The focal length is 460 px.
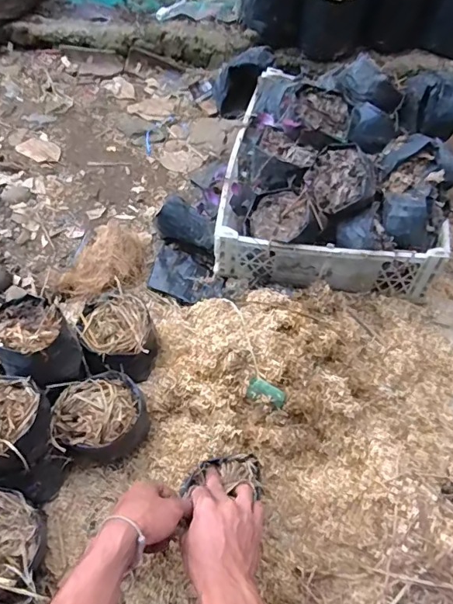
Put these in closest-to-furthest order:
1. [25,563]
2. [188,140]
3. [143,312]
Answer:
[25,563], [143,312], [188,140]

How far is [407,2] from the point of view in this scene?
1224 millimetres

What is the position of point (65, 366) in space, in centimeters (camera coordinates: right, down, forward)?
(-22.7, 9.2, 64.3)

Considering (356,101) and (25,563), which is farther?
(356,101)

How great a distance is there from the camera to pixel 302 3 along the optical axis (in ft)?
3.957

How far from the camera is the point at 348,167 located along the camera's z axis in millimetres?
786

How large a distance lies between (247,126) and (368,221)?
1.133ft

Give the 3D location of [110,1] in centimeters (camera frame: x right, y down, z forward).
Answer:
(-34.0, -87.2, 137.4)

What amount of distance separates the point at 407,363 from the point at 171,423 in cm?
40.7

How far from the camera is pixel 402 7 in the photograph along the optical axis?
4.032 ft

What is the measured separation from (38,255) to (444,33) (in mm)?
1151

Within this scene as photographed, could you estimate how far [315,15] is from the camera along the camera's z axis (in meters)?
1.206

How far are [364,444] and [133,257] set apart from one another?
19.95 inches

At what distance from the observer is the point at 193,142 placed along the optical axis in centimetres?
114.0

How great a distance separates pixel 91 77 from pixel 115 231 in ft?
2.153

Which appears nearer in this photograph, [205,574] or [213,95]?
[205,574]

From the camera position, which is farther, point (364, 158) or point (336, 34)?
point (336, 34)

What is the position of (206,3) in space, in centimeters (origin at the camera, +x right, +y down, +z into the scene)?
(-5.9, -84.0, 134.3)

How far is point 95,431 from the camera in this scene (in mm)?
598

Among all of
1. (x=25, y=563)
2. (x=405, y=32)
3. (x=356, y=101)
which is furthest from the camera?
(x=405, y=32)

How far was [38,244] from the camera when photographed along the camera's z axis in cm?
92.6

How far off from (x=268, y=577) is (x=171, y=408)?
10.18 inches

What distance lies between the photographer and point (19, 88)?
123.0 centimetres
